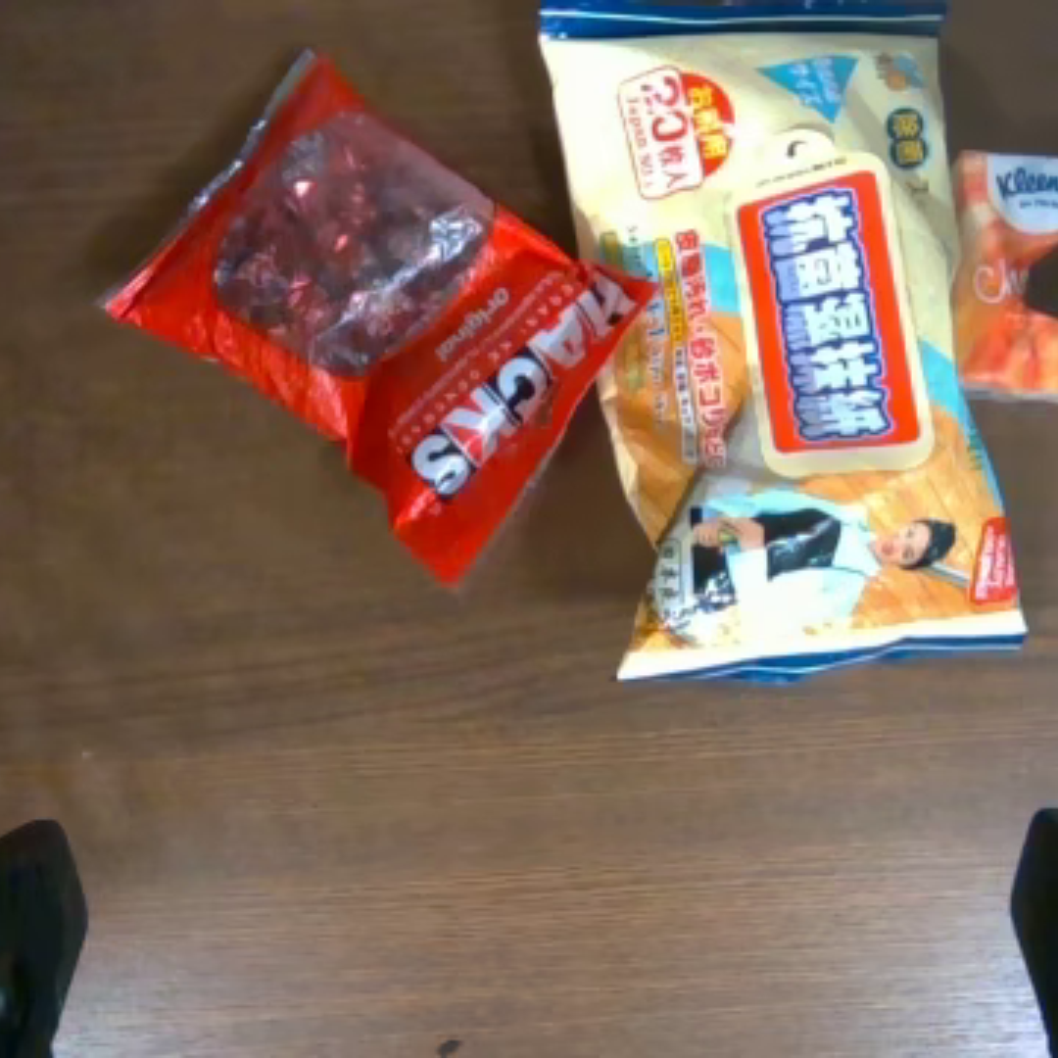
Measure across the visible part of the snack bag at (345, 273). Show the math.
Actual span ≈ 13.8 cm
Endpoints: (221, 174), (556, 442)
Span in pixels = √((556 − 221)² + (442 − 174)²) = 429 px
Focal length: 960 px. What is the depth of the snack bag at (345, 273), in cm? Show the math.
Depth = focal length × actual span / span in pixels = 960 × 13.8 / 429 = 30.9 cm
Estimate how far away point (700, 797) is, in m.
0.333
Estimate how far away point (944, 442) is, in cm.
28.0
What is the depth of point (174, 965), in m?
0.338
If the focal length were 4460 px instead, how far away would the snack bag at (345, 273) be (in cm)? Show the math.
Depth = focal length × actual span / span in pixels = 4460 × 13.8 / 429 = 143.5 cm
